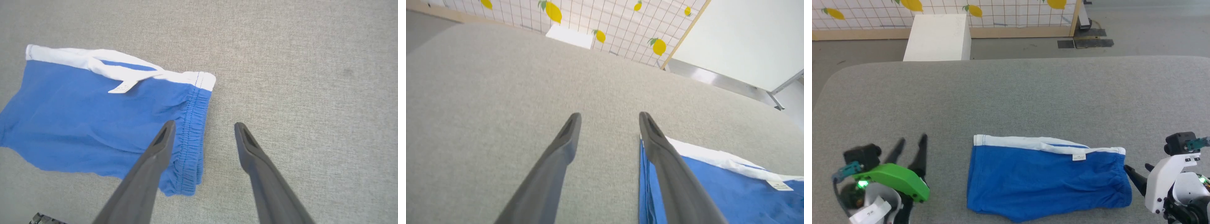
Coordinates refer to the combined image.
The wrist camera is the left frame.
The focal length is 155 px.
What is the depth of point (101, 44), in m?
0.220
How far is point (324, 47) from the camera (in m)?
0.169
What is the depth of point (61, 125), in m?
0.183
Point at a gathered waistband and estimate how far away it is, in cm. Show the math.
Location: (190, 137)
Edges: (186, 194), (197, 88)
Size in the image = sqrt((197 - 186)^2 + (194 - 88)^2) = 107 px
Physical size ≈ 9.4 cm
Depth = focal length * physical size / size in the image = 155 * 9.4 / 107 = 13.6 cm
